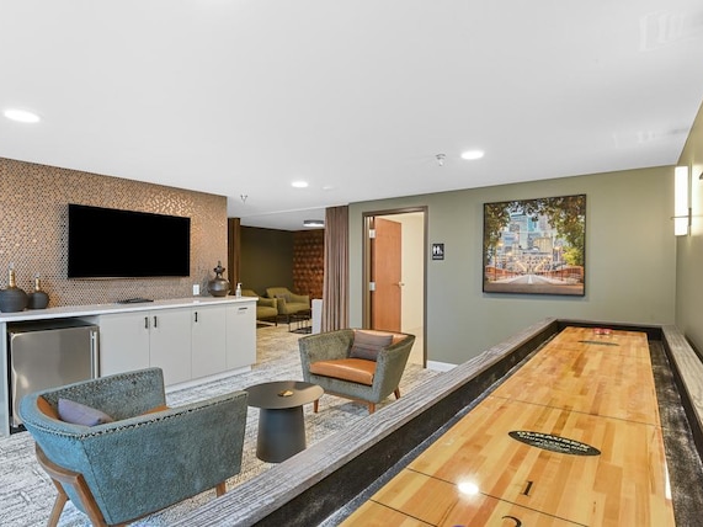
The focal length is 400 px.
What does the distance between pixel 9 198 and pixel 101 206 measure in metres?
0.75

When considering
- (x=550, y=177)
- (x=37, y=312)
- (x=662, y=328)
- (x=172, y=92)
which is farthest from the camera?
(x=550, y=177)

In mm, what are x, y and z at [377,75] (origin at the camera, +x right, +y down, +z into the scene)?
(130, -935, 2003)

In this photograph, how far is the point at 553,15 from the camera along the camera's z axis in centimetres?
151

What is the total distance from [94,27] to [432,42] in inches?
54.1

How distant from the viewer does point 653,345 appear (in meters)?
2.67

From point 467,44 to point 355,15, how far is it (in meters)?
0.52

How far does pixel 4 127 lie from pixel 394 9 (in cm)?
282

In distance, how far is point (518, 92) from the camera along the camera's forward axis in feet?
7.15

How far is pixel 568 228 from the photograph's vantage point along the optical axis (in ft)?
13.5

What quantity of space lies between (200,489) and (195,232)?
374 cm

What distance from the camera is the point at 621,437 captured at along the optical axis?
1.17m

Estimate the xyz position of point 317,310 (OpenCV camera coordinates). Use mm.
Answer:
(-609, 842, 7190)

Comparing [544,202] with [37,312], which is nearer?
[37,312]

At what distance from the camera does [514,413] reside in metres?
1.37

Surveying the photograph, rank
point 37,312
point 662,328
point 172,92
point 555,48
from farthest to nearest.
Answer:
1. point 37,312
2. point 662,328
3. point 172,92
4. point 555,48

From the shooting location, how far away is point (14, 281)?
3.59m

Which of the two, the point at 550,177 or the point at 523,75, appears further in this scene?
the point at 550,177

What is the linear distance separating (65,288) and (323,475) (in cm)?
419

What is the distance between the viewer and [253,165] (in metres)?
3.81

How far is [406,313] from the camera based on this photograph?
7488mm

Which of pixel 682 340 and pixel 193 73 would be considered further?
pixel 682 340

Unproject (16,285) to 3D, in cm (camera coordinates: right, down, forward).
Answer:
(-298, 19, 365)
